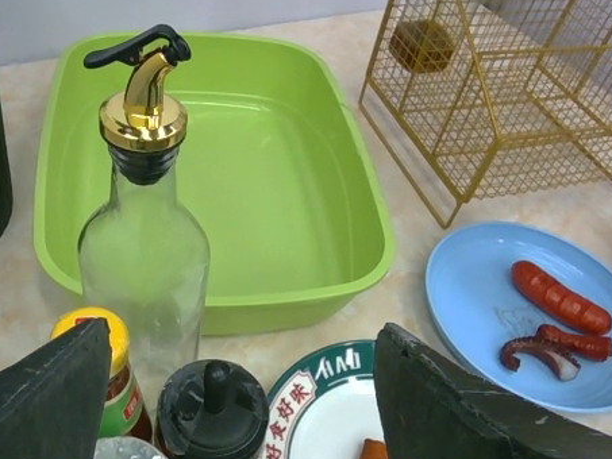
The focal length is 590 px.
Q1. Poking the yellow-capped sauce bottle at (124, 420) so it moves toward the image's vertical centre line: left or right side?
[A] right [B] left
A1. B

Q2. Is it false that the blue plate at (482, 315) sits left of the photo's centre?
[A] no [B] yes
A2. B

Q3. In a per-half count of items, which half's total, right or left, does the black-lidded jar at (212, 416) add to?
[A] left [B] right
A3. A

